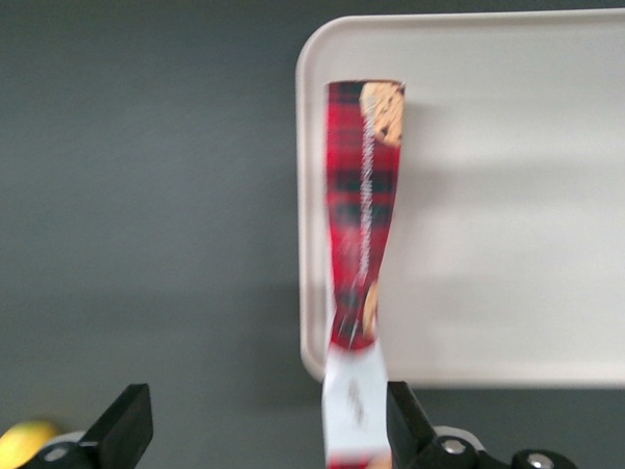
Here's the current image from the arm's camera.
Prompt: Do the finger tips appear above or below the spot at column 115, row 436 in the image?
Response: above

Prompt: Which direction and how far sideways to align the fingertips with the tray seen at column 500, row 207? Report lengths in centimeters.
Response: right: 16.2

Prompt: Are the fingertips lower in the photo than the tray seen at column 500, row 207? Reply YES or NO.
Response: YES

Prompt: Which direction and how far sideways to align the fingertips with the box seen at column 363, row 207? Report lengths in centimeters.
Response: right: 4.9

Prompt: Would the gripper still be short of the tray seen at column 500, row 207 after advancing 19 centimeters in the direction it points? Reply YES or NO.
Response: NO

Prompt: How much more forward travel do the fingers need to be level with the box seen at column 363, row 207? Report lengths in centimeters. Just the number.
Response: 6.4

